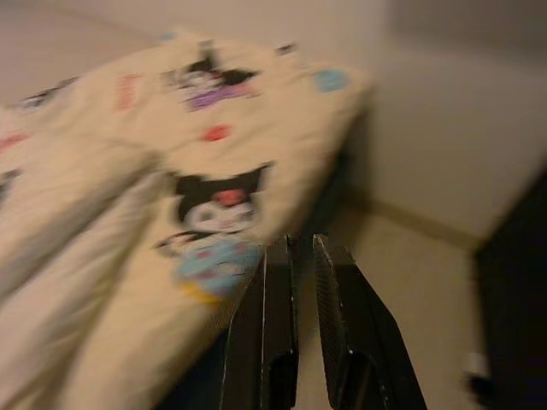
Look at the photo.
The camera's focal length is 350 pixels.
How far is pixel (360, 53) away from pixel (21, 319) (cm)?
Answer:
88.1 centimetres
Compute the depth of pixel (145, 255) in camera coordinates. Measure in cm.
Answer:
53.2 centimetres
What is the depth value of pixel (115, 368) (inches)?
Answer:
16.6 inches
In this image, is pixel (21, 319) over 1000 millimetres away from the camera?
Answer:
No
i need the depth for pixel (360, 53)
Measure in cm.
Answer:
88.9 centimetres
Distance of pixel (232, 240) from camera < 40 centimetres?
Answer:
No
